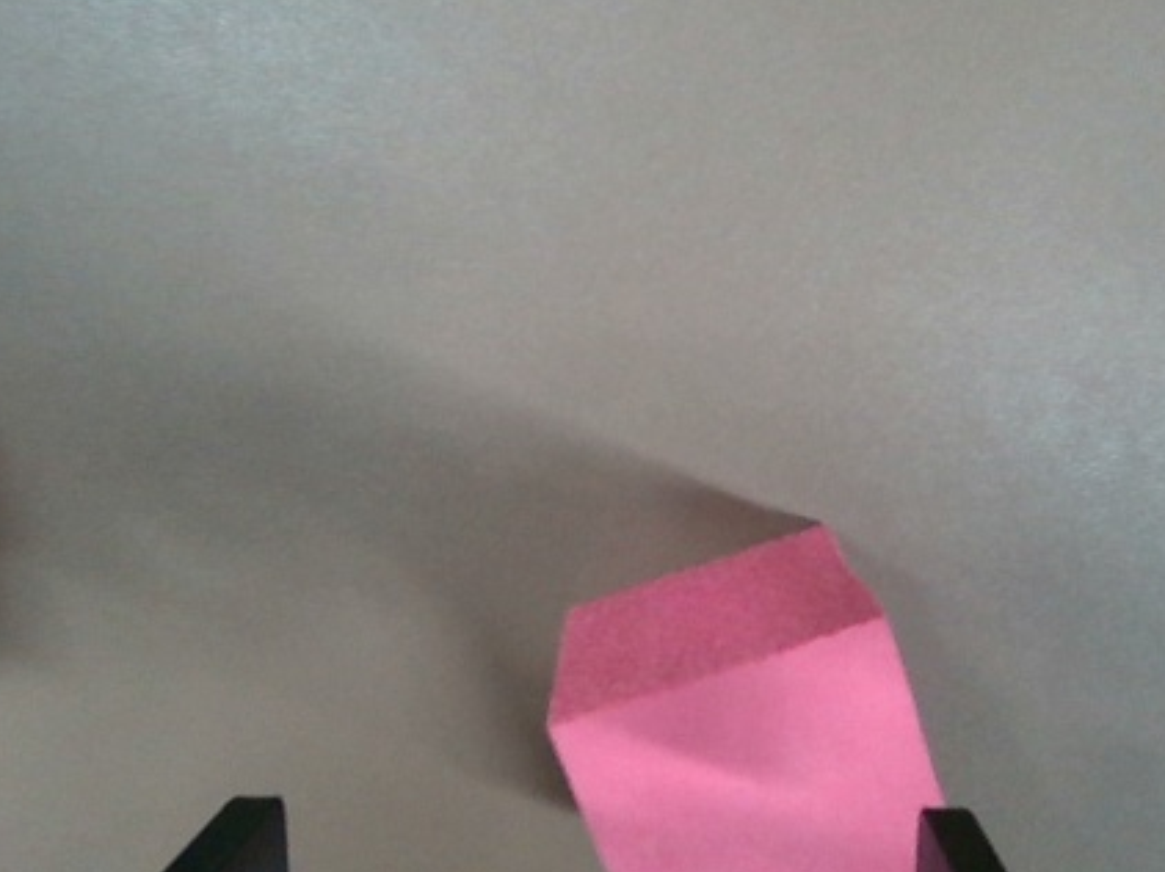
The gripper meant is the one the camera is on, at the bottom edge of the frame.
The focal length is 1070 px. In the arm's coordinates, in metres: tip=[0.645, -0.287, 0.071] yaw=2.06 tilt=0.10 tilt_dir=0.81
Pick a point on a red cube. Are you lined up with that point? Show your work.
Red cube: at (746, 790)
Going straight down, the gripper lands at: (607, 810)
Error right in the picture ≈ 0.024 m
Error up in the picture ≈ 0.003 m
Picture right, in the arm's axes = (cos(yaw), sin(yaw)) = (cos(2.06), sin(2.06)) = (-0.470, 0.883)
Picture up, in the arm's axes = (-sin(yaw), cos(yaw)) = (-0.883, -0.470)
Move = error right × picture right + error up × picture up = 0.024 × (-0.470, 0.883) + 0.003 × (-0.883, -0.470) = (-0.014, 0.020) m
Goal = tip + move = (0.645, -0.287) + (-0.014, 0.020) = (0.631, -0.267) m
Distance to move = √((-0.014)² + 0.020²) = 0.024 m
Lined up (within 0.02 m)? 0.024 ≥ 0.02, so no
